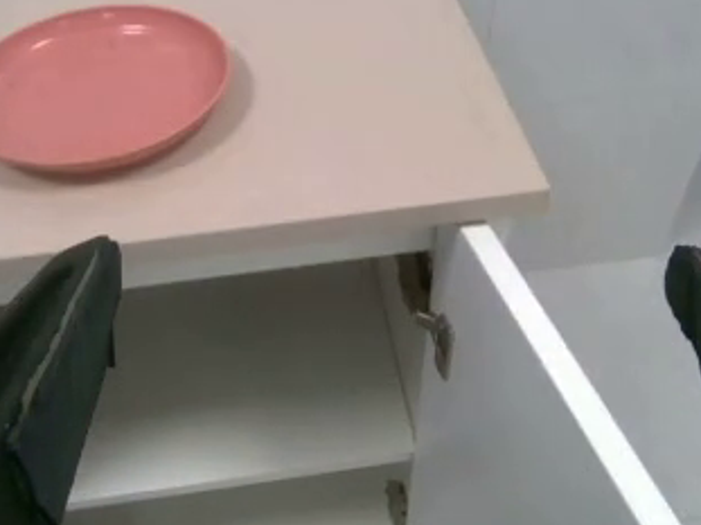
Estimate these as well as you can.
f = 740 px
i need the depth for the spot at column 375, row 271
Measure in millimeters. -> 869mm
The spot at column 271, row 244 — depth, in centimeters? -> 43.2cm
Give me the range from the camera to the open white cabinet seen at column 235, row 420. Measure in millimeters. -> 755mm
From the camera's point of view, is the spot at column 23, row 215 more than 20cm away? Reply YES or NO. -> YES
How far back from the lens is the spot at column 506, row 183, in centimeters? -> 44.6cm
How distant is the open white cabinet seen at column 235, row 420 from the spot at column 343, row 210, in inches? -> 15.6in
